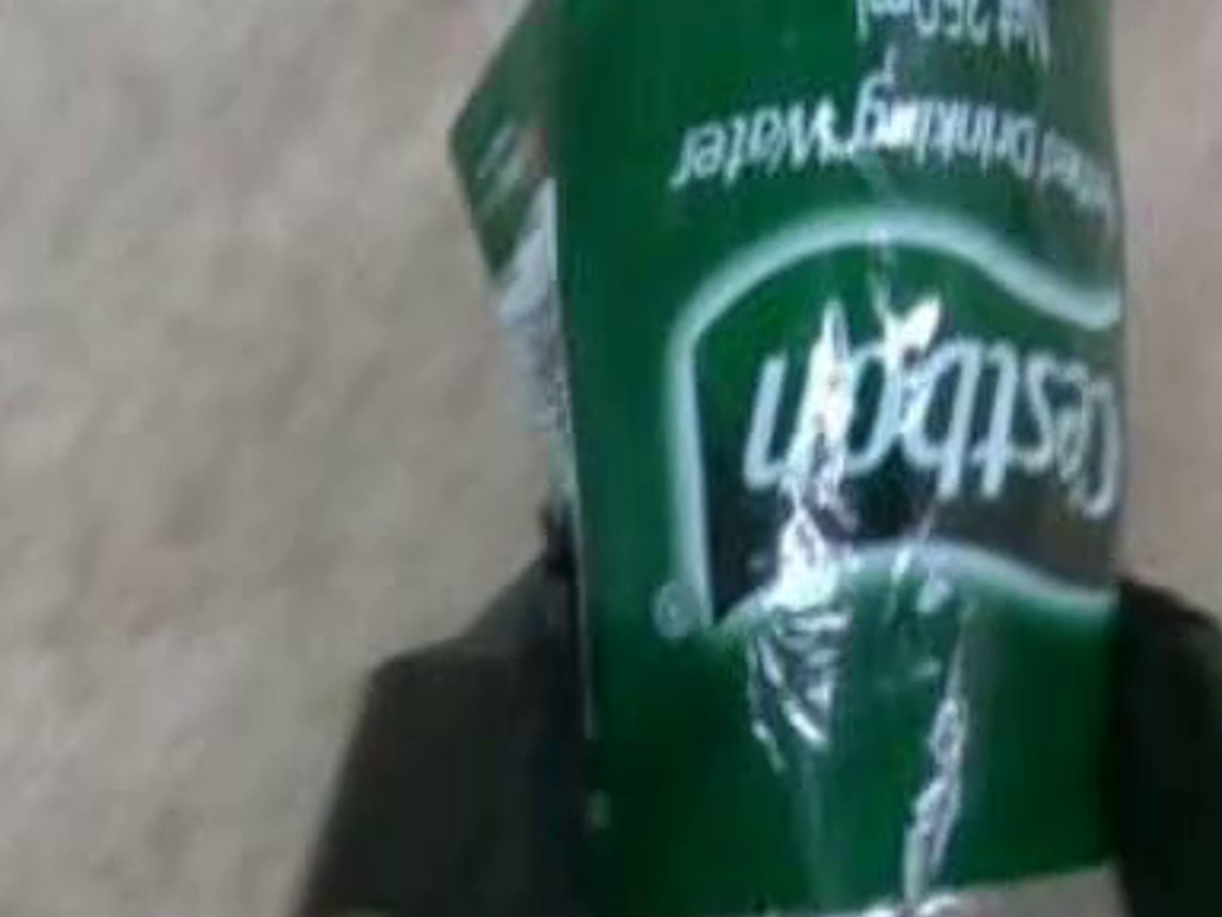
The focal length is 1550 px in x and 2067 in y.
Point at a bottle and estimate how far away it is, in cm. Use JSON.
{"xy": [790, 125], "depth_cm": 11.3}
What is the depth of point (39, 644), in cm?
18.4
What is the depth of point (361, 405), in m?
0.189
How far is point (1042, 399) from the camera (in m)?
0.118
